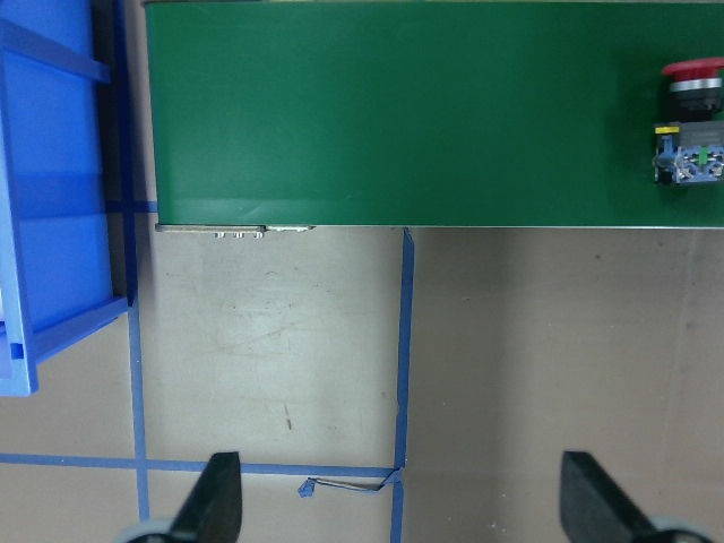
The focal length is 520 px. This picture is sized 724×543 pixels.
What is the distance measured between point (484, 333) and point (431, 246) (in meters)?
0.090

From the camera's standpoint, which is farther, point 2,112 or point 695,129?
point 695,129

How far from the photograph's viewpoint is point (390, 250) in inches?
17.67

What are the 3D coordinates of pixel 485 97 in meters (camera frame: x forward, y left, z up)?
(0.359, -0.083, 0.121)

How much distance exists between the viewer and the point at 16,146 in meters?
0.329

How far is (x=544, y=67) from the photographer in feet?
1.166

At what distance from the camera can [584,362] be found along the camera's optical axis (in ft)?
1.516

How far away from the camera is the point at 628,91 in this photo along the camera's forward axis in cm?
35.7

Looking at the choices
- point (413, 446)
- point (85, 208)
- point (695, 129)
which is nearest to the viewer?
point (695, 129)

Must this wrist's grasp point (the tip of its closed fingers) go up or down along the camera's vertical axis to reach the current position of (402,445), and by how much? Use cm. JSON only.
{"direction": "down", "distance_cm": 9.9}

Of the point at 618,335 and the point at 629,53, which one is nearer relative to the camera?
the point at 629,53

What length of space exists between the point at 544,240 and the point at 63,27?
15.86 inches

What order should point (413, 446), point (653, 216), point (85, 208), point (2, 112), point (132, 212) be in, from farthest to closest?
point (413, 446) → point (132, 212) → point (85, 208) → point (653, 216) → point (2, 112)

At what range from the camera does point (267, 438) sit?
481mm

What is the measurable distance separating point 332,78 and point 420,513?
15.26 inches

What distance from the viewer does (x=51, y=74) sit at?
362mm

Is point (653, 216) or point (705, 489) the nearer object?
point (653, 216)

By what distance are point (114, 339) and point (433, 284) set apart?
0.287 m

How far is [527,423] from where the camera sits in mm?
473

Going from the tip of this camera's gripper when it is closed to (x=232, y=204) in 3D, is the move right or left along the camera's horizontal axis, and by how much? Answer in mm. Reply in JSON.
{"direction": "left", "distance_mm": 107}

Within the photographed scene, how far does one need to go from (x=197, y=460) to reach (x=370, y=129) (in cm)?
33.9

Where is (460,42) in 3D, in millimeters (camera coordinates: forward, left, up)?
(354, -65, 156)

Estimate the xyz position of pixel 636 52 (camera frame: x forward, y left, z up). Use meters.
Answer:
(0.353, -0.183, 0.149)

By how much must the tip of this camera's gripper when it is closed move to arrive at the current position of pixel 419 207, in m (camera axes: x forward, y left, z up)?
(0.213, -0.026, 0.104)

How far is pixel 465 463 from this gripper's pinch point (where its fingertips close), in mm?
350

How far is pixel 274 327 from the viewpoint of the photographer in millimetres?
463

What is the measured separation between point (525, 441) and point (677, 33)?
0.344 meters
